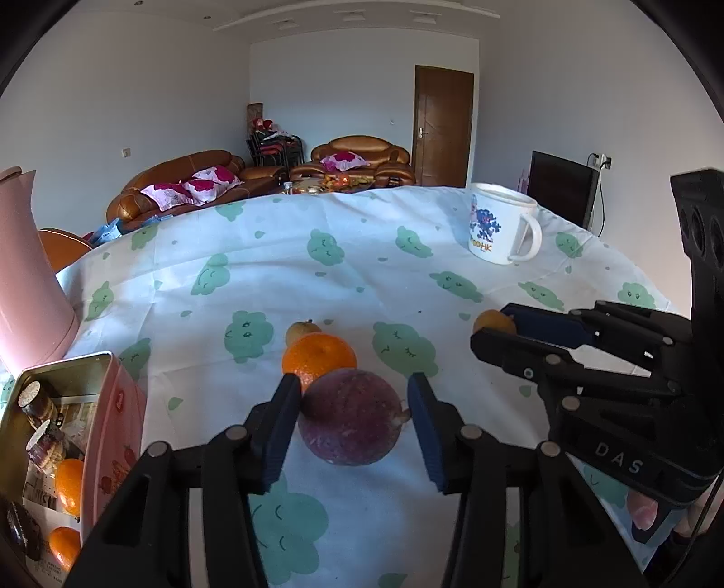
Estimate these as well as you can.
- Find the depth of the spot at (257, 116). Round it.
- It's about 134 inches away.
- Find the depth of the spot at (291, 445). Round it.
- It's about 6 inches away.
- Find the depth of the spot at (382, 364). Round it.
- It's about 8 inches away.
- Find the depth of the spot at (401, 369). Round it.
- It's about 8 inches away.
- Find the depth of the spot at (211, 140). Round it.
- It's about 109 inches away.
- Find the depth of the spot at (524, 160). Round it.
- It's about 87 inches away.
